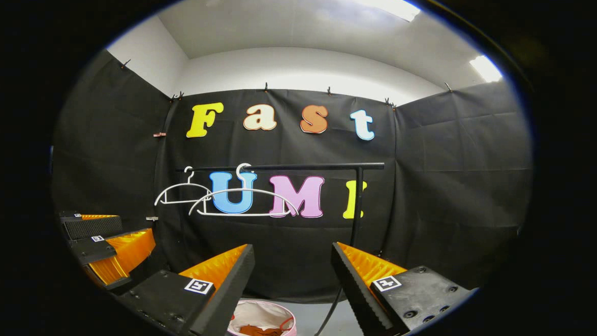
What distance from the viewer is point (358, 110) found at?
1.147 metres

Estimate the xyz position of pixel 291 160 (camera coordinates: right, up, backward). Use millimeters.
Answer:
(-43, 53, -1062)

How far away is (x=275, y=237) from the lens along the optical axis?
0.974 m

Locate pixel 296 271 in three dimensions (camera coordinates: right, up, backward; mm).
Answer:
(-1, -828, -937)

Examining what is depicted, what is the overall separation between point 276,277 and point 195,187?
37.11 inches

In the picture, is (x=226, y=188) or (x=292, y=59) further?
(x=292, y=59)

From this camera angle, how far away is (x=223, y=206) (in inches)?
38.57

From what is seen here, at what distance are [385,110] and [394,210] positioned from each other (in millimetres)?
915

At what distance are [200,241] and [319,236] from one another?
86.6 cm

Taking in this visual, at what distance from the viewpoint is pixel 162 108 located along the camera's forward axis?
89.8 centimetres

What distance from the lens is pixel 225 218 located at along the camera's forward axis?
97.3cm

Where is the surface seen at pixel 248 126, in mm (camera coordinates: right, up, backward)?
(-345, 330, -1067)

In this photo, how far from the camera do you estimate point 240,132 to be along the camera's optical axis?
3.460 feet

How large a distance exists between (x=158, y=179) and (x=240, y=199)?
67.3 cm

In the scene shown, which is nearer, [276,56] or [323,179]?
[323,179]

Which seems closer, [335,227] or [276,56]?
[335,227]

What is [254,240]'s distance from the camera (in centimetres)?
96.3

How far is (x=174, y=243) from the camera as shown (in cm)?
81.7

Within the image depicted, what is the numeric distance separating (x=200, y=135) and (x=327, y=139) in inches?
35.88

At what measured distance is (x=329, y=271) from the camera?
0.946 m

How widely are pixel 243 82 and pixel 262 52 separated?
0.710 metres
